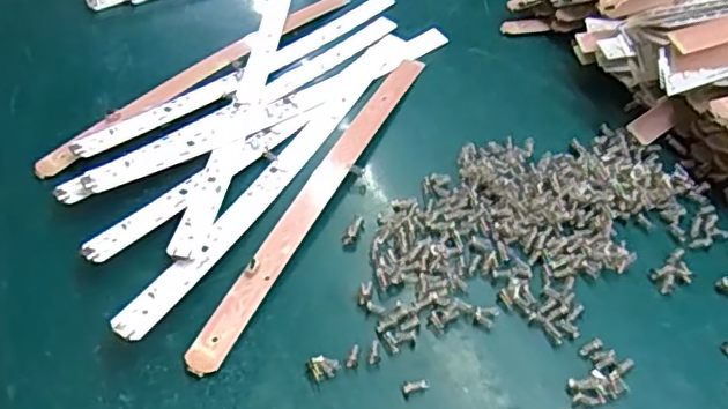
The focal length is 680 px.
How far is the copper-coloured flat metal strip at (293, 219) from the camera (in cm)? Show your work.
Endpoints: (406, 61), (192, 374)
Actual size ≈ 23.0 cm
Size in the image = √((406 - 192)² + (374 - 61)²) = 379 px
Distance = focal length × actual size / size in the image = 680 × 23.0 / 379 = 41.3 cm
